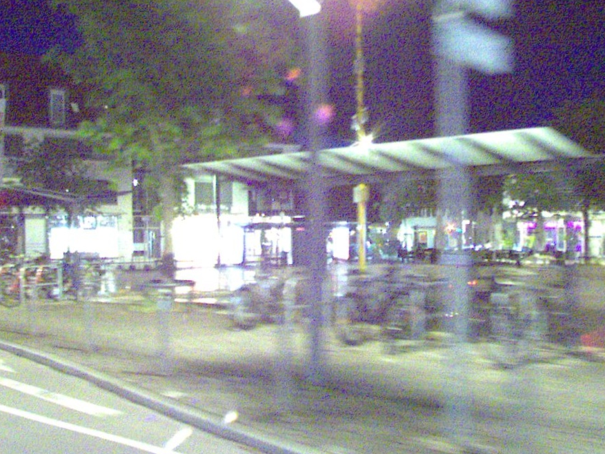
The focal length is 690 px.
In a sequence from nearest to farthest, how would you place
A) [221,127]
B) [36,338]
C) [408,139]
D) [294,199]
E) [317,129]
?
[317,129], [408,139], [36,338], [221,127], [294,199]

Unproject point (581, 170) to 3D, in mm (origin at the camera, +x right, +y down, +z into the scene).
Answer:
(3264, -642, 8729)

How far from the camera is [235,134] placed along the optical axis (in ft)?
43.1

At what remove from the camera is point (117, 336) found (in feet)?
32.1

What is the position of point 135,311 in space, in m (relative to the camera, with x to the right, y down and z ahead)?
(-3.20, 1.56, 12.80)

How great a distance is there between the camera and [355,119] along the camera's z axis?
27.0m

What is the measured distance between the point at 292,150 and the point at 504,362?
3739 mm

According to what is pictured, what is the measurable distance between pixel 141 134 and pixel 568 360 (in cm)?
932

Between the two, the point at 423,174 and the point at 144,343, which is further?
the point at 423,174

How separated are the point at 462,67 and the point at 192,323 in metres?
7.21

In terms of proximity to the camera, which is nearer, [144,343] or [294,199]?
[144,343]

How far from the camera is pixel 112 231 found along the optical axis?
56.0 metres

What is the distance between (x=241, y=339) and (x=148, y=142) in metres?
5.74

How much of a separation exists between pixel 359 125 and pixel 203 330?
17.4 meters

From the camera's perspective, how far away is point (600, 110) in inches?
1672

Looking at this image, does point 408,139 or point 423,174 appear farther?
point 423,174

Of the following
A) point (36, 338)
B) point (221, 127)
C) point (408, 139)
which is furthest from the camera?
point (221, 127)

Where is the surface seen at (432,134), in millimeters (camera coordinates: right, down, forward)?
(1430, -1006, 8050)

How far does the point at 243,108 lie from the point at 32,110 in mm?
43308

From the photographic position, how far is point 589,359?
326 inches

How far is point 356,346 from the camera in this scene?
344 inches

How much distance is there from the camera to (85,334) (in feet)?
32.6

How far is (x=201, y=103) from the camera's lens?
1376cm
